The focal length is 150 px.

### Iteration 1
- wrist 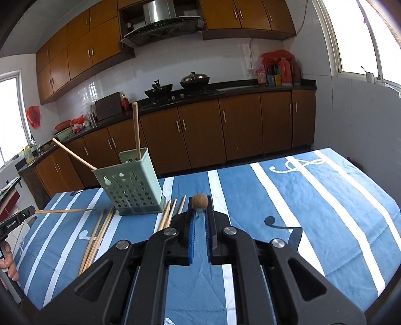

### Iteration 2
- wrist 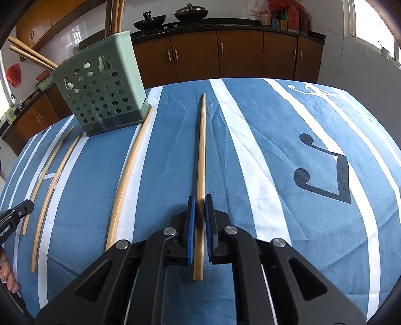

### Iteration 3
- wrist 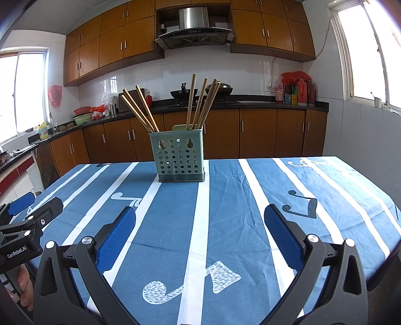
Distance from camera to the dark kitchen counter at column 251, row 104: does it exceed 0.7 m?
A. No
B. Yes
B
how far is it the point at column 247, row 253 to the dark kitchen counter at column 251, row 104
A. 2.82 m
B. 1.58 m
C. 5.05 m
B
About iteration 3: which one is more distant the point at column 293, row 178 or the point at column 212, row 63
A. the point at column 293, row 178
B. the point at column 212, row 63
B
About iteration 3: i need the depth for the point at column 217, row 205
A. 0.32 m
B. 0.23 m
A
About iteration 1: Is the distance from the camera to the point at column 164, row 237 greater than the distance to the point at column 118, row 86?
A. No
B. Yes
A
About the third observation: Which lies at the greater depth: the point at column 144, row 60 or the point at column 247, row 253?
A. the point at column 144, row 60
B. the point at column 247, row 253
A
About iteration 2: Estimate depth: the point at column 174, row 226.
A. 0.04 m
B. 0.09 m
B
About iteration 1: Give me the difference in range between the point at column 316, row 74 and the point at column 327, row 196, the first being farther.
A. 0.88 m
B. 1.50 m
A
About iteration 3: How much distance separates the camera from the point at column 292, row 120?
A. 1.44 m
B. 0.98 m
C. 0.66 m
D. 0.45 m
A
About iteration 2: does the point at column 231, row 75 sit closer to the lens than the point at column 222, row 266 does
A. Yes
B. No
B
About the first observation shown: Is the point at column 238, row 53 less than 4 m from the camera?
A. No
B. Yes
B
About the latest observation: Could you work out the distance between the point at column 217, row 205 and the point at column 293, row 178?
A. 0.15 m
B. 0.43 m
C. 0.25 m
C
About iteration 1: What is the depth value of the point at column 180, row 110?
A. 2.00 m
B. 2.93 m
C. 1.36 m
C
